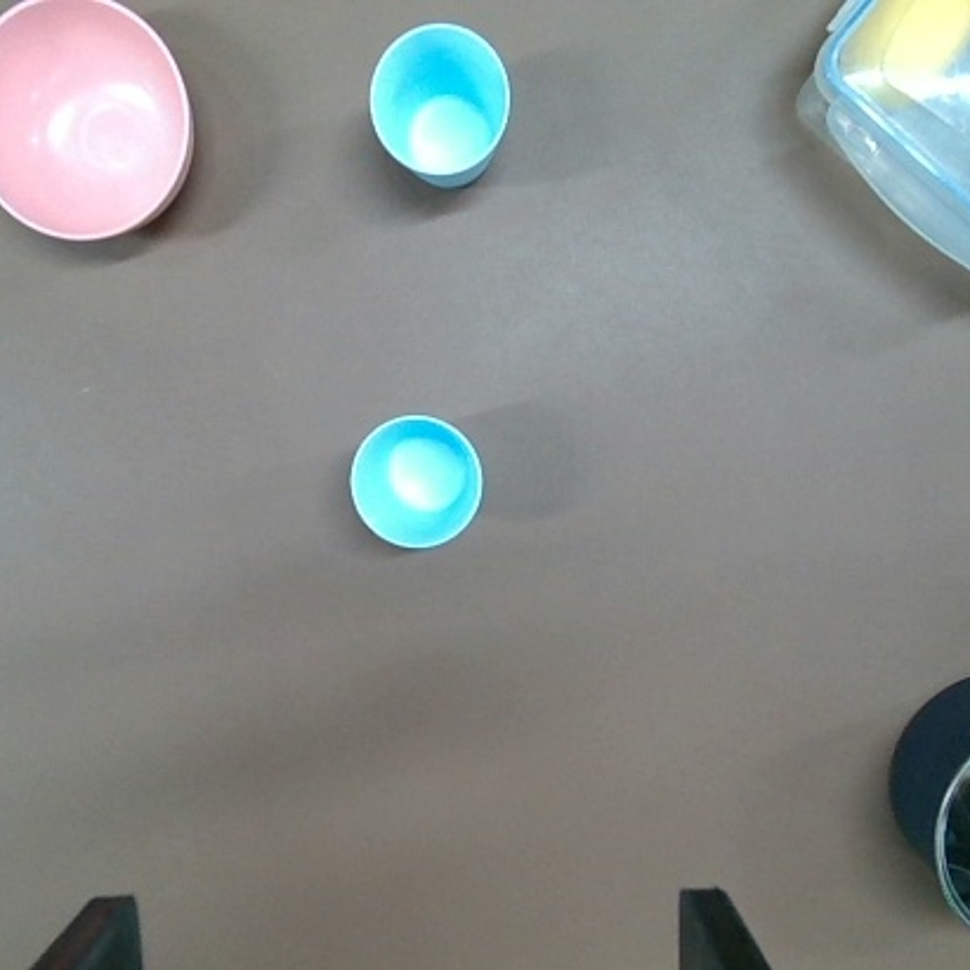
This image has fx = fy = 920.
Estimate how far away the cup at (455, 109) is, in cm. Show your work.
True size ≈ 8.3 cm
Opposite edges: (375, 69), (504, 134)
Size in pixels = √((504 - 375)² + (134 - 69)²) = 144 px
Distance from the camera = focal length × true size / size in pixels = 920 × 8.3 / 144 = 53.0 cm
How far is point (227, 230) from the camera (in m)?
0.59
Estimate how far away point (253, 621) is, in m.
0.64
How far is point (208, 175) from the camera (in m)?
0.58
